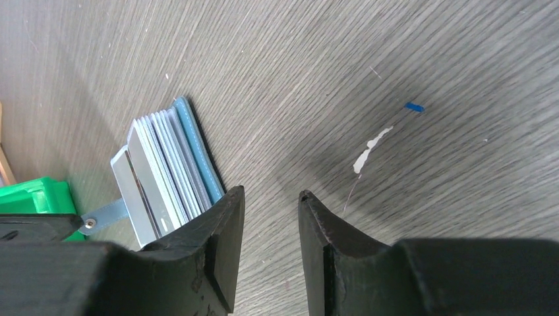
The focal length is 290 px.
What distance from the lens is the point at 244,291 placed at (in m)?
0.221

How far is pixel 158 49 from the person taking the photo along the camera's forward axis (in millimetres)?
220

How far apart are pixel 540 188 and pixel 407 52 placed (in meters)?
0.071

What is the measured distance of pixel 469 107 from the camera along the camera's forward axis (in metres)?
0.110

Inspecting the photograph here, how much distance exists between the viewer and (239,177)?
0.195 m

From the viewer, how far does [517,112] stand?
0.335ft

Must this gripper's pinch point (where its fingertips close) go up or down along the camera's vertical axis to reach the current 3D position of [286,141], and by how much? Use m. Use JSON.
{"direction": "up", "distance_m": 0.029}

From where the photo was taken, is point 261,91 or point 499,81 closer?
point 499,81

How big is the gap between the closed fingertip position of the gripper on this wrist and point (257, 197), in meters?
0.042

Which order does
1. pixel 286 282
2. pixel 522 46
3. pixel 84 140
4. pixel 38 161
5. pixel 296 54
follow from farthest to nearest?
pixel 38 161 > pixel 84 140 > pixel 286 282 > pixel 296 54 > pixel 522 46

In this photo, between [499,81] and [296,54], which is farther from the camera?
[296,54]

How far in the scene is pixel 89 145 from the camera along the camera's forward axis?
1.112 ft

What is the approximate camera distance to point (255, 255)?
0.668ft

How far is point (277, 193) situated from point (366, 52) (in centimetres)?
9.5

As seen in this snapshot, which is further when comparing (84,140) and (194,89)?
(84,140)

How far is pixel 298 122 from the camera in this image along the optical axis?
6.22 inches

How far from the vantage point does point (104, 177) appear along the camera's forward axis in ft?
1.088

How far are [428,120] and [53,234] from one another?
0.894 ft

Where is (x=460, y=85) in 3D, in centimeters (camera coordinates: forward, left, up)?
(11.1, -7.2, 3.0)

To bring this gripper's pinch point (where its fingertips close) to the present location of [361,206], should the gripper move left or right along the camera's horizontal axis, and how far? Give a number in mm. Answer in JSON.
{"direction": "right", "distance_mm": 47}

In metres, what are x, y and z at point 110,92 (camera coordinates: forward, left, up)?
(0.280, 0.164, 0.069)

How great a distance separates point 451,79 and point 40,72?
0.488m

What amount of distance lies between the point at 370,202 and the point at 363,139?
32 millimetres

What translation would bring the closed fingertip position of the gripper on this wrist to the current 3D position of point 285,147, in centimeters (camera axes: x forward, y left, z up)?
(1.8, -0.9, 2.6)

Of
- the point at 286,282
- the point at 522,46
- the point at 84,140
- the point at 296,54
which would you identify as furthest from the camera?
the point at 84,140

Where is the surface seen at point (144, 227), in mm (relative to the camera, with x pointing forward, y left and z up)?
(265, 123, -62)

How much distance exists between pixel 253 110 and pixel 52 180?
1.233 feet
